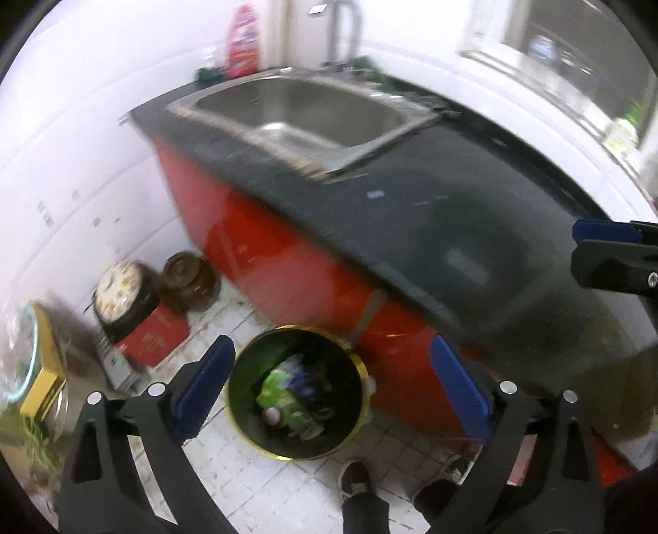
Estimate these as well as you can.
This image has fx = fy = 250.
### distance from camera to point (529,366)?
163 millimeters.

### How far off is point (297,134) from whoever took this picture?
640 millimeters.

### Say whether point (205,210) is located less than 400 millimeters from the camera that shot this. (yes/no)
No.

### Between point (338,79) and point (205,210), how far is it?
468 millimeters.

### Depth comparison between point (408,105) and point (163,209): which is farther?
Point (163,209).

